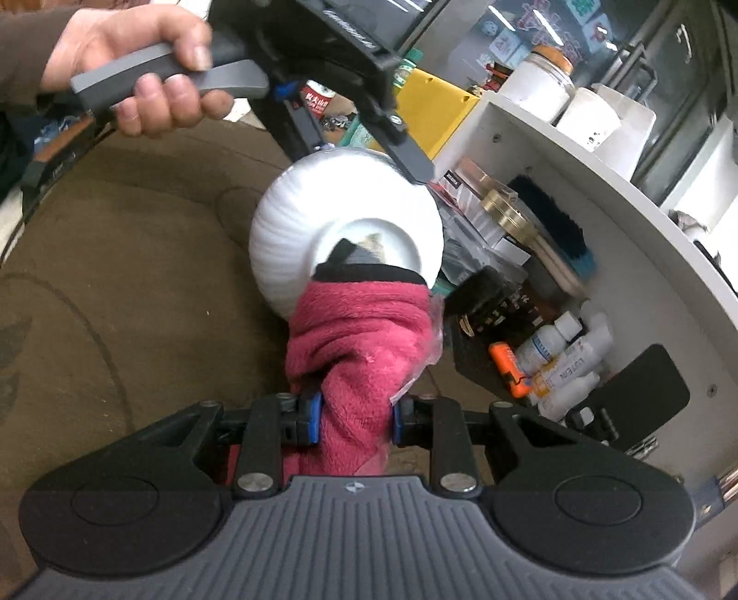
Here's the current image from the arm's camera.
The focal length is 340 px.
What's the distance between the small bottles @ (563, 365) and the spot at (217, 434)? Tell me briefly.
Best guess: 0.38 metres.
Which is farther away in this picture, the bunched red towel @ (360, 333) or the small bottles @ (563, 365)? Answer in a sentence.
The small bottles are further.
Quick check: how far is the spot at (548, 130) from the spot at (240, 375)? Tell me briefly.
Just about 0.38 metres.
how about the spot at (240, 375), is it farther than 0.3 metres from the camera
No
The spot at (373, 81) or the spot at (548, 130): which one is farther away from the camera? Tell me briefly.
The spot at (548, 130), I'd say.
